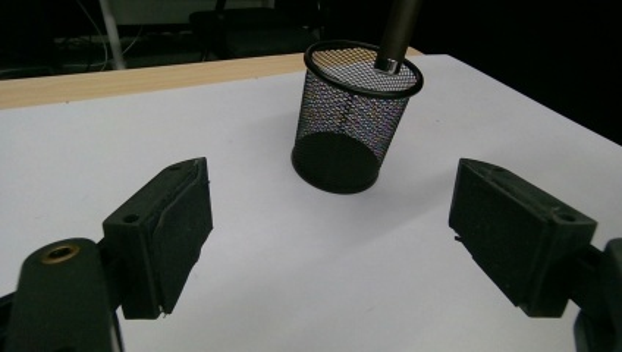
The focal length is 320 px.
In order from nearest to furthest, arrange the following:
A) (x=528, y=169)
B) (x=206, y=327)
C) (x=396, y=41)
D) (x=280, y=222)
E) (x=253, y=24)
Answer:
(x=206, y=327) < (x=396, y=41) < (x=280, y=222) < (x=528, y=169) < (x=253, y=24)

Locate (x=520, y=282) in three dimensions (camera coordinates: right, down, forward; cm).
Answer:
(4.7, 2.4, 7.2)

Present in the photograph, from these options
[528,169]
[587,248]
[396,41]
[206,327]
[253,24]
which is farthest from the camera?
[253,24]

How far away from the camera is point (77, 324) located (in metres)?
0.048

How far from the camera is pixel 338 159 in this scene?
250 millimetres

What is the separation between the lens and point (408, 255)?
0.777 ft

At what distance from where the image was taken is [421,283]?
0.221 meters

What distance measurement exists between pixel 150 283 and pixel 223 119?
27.1 centimetres

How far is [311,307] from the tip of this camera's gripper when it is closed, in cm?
11.5

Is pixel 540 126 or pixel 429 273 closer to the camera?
pixel 429 273

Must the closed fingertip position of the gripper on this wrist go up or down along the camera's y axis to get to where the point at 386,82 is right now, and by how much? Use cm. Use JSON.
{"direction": "up", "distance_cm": 8.2}

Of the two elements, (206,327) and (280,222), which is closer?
(206,327)

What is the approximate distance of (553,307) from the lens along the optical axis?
6.9 cm

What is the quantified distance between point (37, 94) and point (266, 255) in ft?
1.039

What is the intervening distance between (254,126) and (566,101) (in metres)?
0.753

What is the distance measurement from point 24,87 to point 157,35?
6.057ft

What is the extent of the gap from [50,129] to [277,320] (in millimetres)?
254

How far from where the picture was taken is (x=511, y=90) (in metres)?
0.519

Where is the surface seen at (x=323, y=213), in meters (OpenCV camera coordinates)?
(0.010, 0.029, 0.253)

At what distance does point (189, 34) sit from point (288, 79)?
1.925 metres

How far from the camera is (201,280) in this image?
0.642 feet

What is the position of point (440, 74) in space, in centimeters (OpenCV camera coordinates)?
(21.1, -16.7, 51.8)

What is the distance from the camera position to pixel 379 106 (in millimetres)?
217

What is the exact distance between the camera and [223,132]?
0.310 metres

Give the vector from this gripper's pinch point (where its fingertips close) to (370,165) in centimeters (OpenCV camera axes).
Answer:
(3.9, -1.1, 14.9)

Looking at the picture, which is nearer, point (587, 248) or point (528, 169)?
point (587, 248)

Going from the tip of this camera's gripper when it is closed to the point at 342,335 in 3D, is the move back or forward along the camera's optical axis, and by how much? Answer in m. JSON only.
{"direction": "forward", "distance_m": 0.075}
